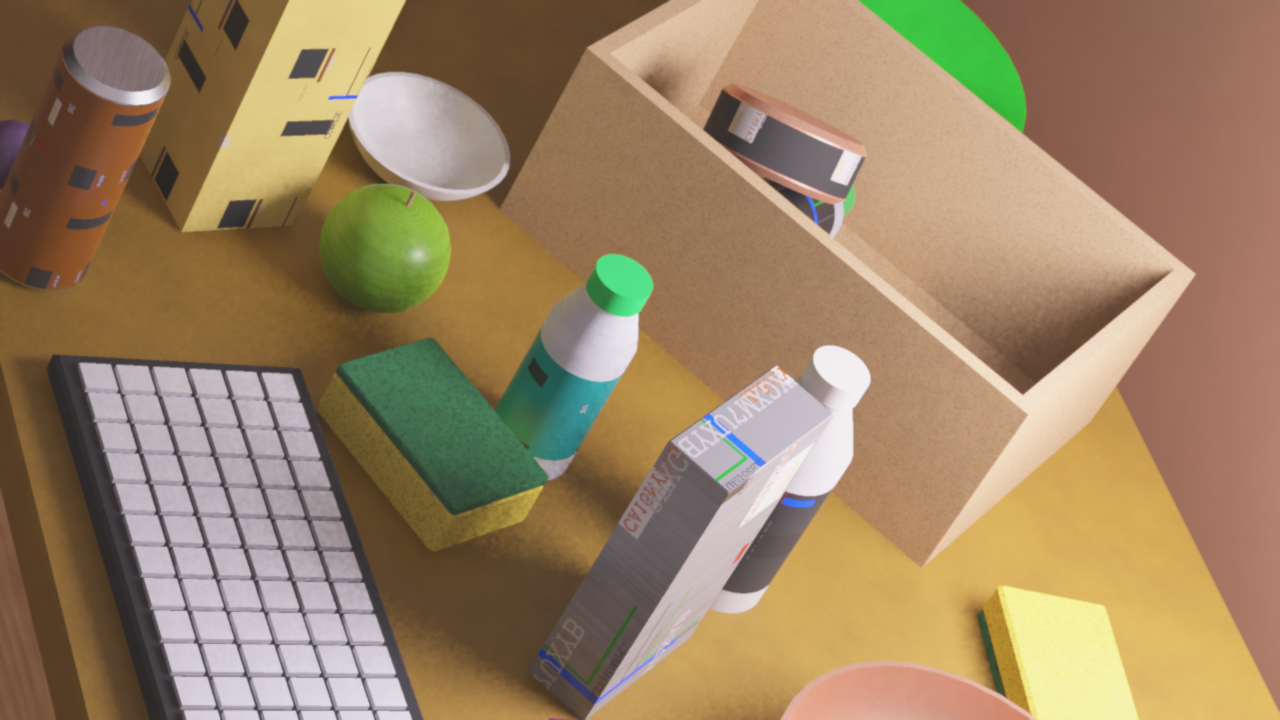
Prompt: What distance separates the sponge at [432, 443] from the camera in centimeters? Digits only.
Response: 180

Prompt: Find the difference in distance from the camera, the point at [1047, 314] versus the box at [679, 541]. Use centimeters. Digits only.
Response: 39

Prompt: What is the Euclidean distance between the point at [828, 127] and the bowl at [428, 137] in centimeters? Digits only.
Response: 22

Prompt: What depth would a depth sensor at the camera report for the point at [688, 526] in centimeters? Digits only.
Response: 168

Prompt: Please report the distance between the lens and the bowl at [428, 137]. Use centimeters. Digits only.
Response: 202

